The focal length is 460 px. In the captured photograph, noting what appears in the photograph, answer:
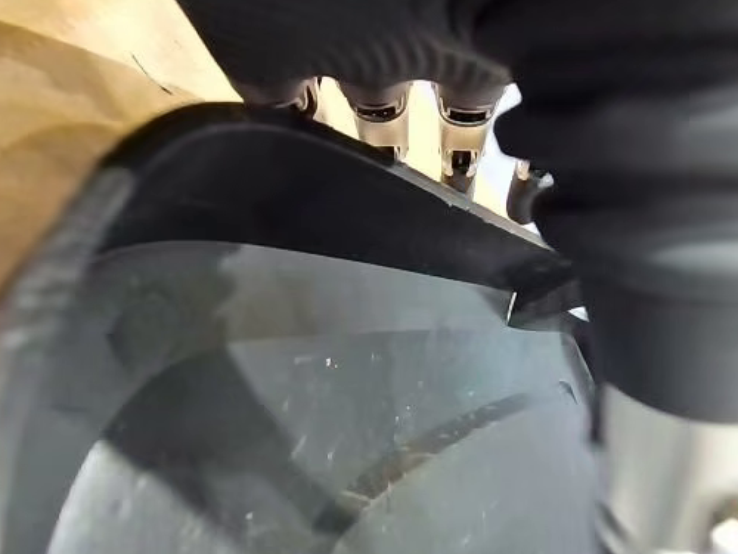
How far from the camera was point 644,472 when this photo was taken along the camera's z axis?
0.068 metres

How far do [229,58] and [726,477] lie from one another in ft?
0.364

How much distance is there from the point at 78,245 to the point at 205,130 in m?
0.034

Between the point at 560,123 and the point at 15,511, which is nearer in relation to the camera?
the point at 560,123

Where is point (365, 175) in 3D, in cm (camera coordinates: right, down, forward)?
(-0.1, -2.9, 14.0)

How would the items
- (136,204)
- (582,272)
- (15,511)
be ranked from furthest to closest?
(136,204), (15,511), (582,272)

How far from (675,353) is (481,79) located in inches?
2.26

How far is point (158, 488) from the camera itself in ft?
0.407

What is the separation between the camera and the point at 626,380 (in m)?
0.064

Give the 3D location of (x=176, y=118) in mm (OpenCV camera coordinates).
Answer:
(-39, -32, 104)

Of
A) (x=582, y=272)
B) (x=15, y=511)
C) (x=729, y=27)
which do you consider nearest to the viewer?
(x=729, y=27)

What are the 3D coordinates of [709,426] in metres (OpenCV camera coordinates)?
(0.046, 0.020, 0.058)

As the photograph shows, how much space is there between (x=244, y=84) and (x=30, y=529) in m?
0.097

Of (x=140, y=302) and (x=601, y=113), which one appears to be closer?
(x=601, y=113)

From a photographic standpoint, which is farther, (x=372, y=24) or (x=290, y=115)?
(x=290, y=115)

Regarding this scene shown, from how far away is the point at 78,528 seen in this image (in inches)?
4.15

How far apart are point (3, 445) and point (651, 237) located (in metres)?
0.097

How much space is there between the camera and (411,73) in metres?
0.088

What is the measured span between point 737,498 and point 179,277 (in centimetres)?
13.7

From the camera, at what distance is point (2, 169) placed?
0.546 feet

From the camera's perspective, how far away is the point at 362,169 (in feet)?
0.442

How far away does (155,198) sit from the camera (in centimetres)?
11.4

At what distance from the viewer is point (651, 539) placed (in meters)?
0.071
